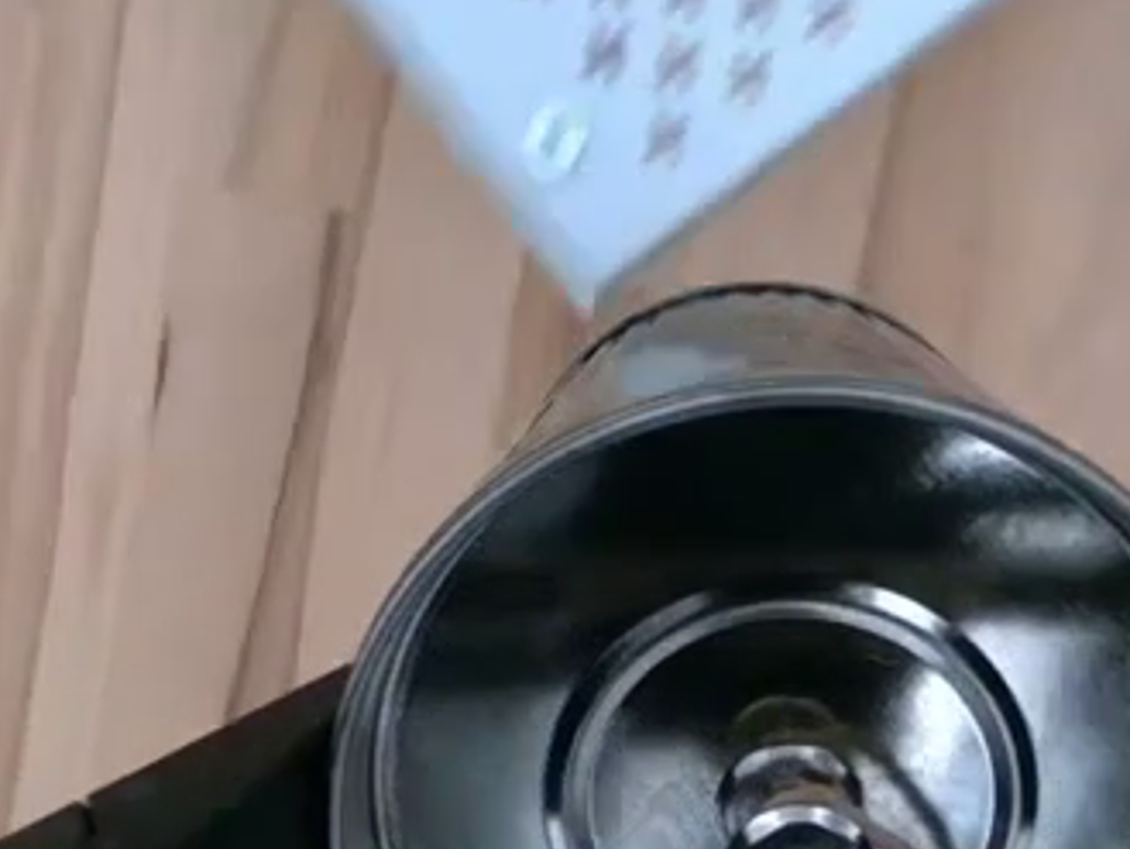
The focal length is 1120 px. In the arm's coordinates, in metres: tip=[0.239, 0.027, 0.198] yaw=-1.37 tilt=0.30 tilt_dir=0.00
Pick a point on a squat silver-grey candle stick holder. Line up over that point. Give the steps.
Squat silver-grey candle stick holder: pixel (798, 795)
Going straight down, the gripper lands at: (788, 724)
Offset right in the picture ≈ -0.004 m
Offset up in the picture ≈ 0.002 m
Picture right, in the arm's axes = (cos(yaw), sin(yaw)) = (cos(-1.37), sin(-1.37)) = (0.199, -0.980)
Picture up, in the arm's axes = (-sin(yaw), cos(yaw)) = (0.980, 0.199)
Move = offset right × picture right + offset up × picture up = -0.004 × (0.199, -0.980) + 0.002 × (0.980, 0.199) = (0.001, 0.004) m
Goal = tip + move = (0.239, 0.027) + (0.001, 0.004) = (0.240, 0.031) m
Distance to move = √(0.001² + 0.004²) = 0.004 m
Lined up before moving (within 0.02 m)? 0.004 < 0.02, so yes
